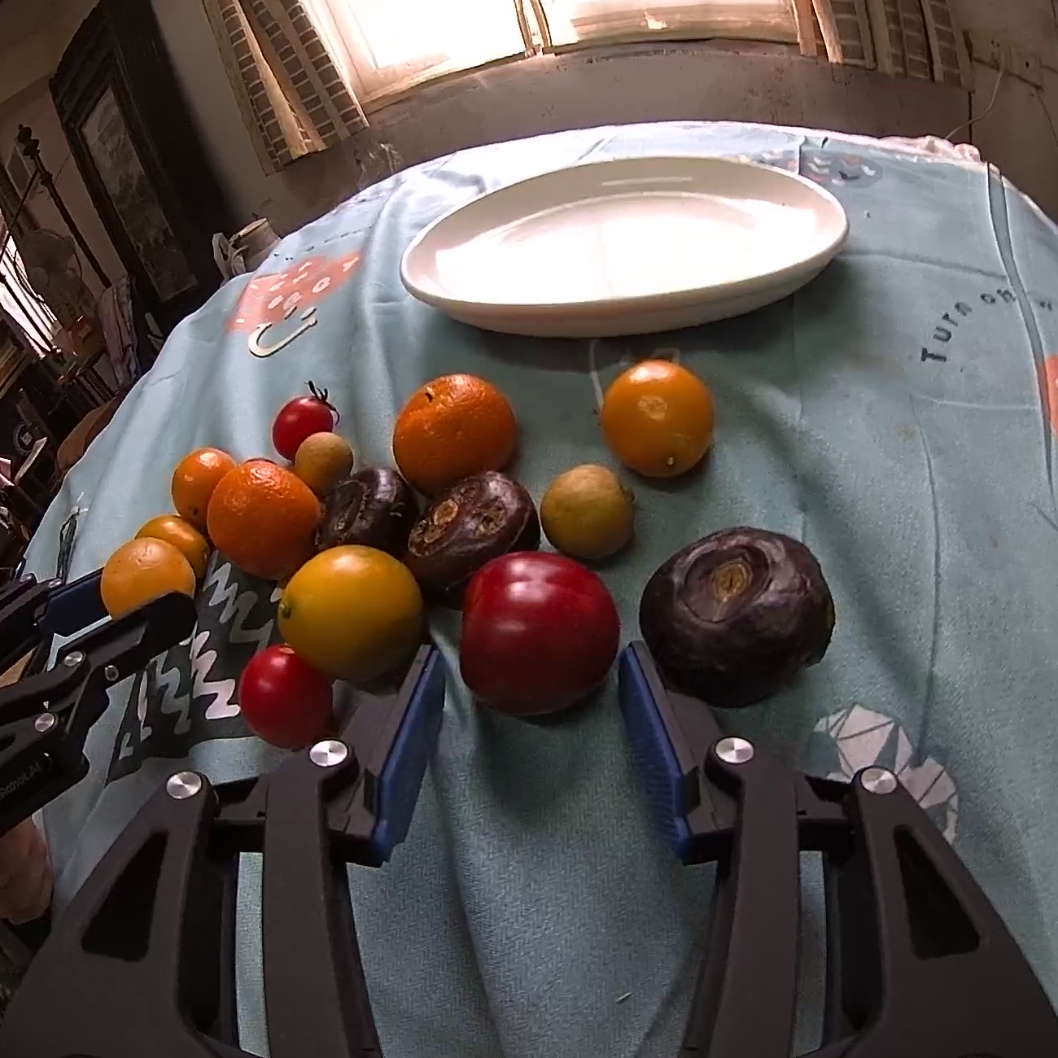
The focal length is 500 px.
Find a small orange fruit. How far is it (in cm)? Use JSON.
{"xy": [658, 413], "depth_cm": 14.0}
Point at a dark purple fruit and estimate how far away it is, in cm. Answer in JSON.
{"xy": [735, 611], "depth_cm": 10.2}
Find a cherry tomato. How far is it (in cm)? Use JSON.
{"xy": [287, 710], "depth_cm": 12.1}
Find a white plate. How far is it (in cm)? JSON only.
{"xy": [631, 244], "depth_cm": 25.6}
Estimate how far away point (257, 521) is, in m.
0.156
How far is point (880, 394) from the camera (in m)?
0.146
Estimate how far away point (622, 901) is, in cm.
8.7
